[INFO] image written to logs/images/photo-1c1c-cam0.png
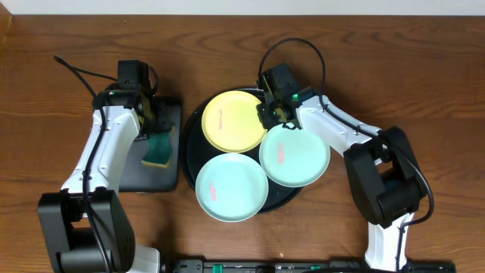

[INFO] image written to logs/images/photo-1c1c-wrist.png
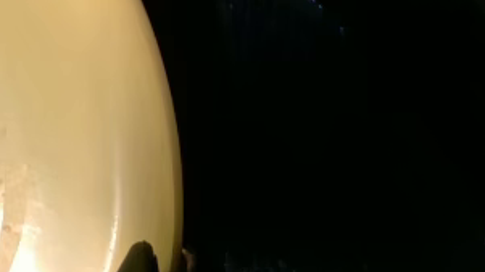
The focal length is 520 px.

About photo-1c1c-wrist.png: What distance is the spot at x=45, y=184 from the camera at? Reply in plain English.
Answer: The depth of the spot at x=45, y=184 is 11.0 centimetres.
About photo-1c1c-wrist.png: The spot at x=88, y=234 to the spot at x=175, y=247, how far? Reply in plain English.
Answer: The straight-line distance between the spot at x=88, y=234 and the spot at x=175, y=247 is 2.2 centimetres.
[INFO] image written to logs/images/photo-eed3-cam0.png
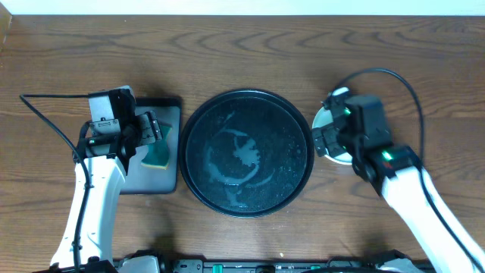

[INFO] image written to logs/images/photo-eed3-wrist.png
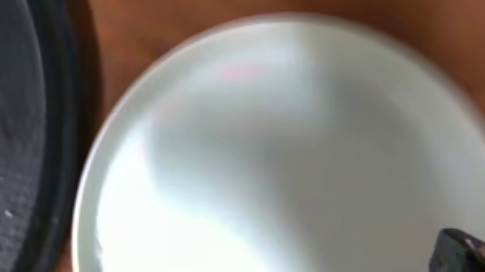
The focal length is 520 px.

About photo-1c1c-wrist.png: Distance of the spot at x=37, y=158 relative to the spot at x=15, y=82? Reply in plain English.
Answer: A straight line from the spot at x=15, y=82 to the spot at x=37, y=158 would be 1.7 centimetres long.
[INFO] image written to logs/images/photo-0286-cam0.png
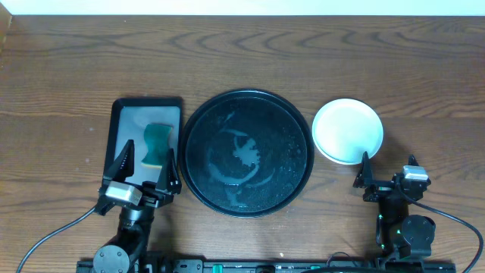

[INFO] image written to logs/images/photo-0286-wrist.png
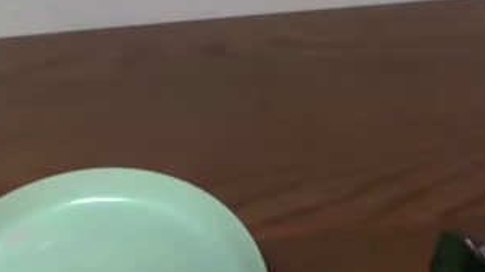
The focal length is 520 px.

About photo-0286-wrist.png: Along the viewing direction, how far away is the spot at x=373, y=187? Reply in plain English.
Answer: The image puts the spot at x=373, y=187 at a depth of 38.4 centimetres.
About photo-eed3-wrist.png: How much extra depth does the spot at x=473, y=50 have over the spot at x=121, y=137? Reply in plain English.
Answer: The spot at x=473, y=50 is farther from the camera than the spot at x=121, y=137 by 6.9 centimetres.
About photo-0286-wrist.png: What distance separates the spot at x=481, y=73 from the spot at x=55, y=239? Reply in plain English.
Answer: The distance from the spot at x=481, y=73 to the spot at x=55, y=239 is 41.0 centimetres.
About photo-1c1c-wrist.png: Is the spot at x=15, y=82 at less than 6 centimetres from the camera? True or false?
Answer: False
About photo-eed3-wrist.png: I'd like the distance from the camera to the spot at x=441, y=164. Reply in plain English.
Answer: The spot at x=441, y=164 appears at a camera distance of 27.2 centimetres.
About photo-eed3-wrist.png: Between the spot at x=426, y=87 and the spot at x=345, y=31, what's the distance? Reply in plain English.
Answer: The straight-line distance between the spot at x=426, y=87 and the spot at x=345, y=31 is 4.8 centimetres.
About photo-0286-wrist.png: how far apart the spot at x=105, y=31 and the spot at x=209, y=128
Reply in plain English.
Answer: The spot at x=105, y=31 and the spot at x=209, y=128 sit about 22.3 centimetres from each other.
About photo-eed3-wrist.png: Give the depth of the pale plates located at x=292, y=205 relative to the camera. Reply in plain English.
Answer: From the look of it, the pale plates located at x=292, y=205 are 24.9 centimetres from the camera.
